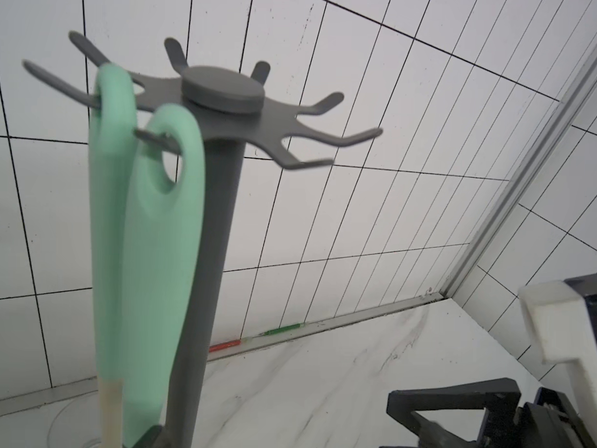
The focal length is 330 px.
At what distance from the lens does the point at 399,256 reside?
662mm

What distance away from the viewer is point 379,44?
39.8 centimetres

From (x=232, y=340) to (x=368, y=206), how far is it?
30.2 centimetres

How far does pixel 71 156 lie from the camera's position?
30.9cm

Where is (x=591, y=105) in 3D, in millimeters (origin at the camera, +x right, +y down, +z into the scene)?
(538, -202, 635)

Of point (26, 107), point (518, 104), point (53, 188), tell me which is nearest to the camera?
point (26, 107)

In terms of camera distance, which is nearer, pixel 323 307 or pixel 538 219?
pixel 323 307

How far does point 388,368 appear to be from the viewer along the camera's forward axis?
0.565m

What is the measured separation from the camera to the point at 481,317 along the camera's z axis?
793 millimetres

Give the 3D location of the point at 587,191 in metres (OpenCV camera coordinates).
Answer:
(0.542, -0.054, 0.638)

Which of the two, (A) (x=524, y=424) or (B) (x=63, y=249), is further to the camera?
(B) (x=63, y=249)

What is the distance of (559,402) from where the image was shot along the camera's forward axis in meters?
0.186

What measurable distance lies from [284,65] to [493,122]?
1.343ft

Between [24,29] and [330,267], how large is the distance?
46.5 centimetres

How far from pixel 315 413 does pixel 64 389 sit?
32.5 centimetres

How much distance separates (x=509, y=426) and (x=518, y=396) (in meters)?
0.017

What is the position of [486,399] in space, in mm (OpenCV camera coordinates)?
(113, 100, 194)

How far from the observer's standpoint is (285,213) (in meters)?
0.462

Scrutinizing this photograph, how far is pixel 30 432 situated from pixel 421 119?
0.605 metres

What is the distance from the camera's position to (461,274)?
2.673 ft

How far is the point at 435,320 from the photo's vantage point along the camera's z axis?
2.367 ft

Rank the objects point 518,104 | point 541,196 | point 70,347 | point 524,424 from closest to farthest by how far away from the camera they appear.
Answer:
point 524,424 < point 70,347 < point 518,104 < point 541,196

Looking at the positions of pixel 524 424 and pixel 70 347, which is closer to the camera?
pixel 524 424
